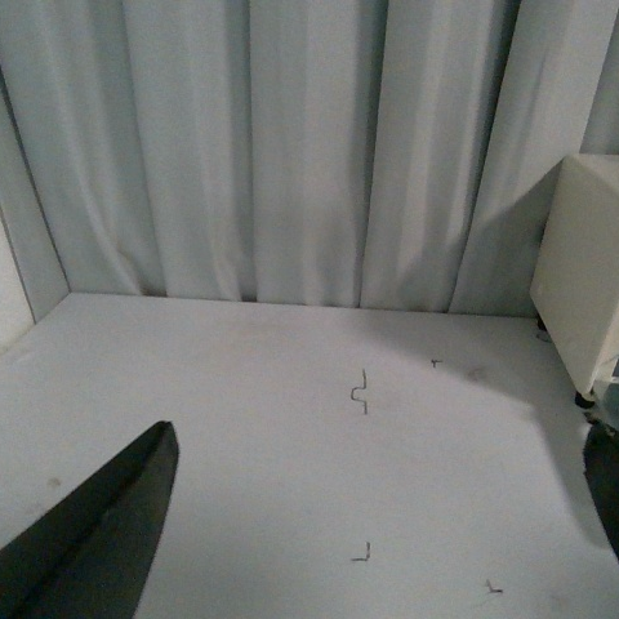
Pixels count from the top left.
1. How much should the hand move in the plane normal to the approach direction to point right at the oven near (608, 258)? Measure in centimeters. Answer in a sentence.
You'd move 23.4 centimeters right and 10.5 centimeters down.
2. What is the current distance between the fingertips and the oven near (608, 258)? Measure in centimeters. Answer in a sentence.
The oven near (608, 258) is 41.3 centimeters away.
